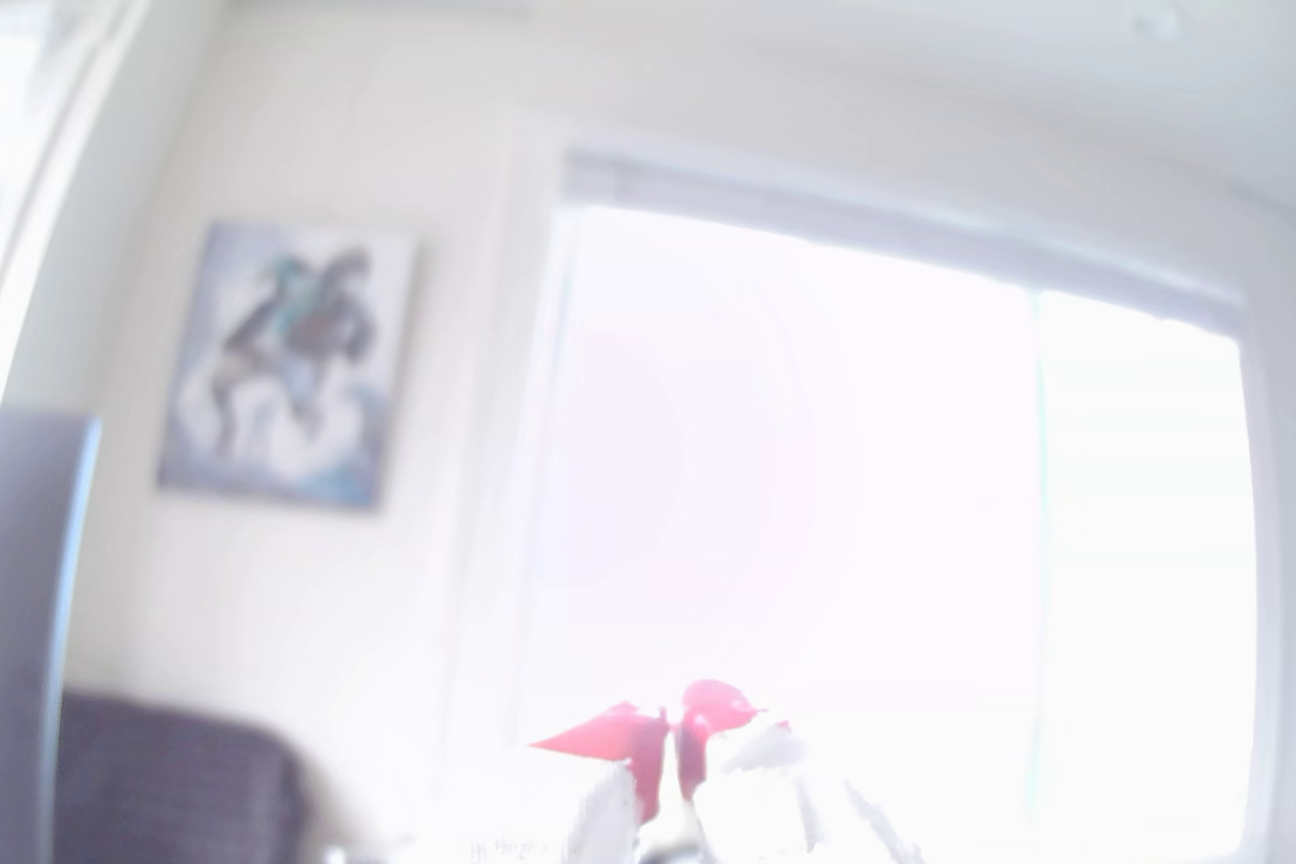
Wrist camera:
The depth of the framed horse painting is 102.2 cm.
